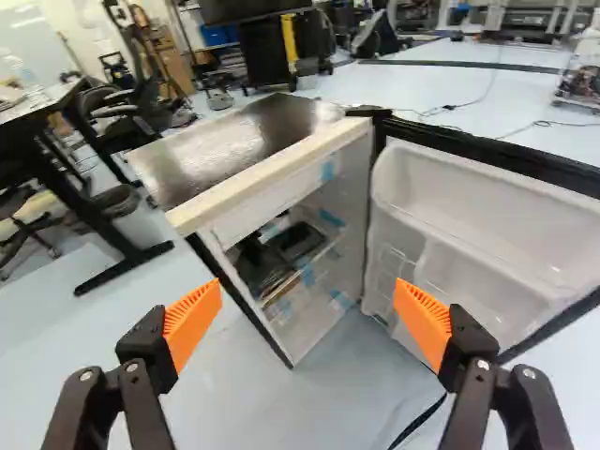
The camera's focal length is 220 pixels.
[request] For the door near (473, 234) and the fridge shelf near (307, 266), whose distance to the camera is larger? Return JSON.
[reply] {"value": "fridge shelf"}
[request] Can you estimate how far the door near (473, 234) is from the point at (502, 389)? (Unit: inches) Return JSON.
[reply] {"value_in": 16.1}
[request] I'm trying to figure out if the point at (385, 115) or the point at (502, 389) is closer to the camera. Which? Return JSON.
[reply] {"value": "point at (502, 389)"}
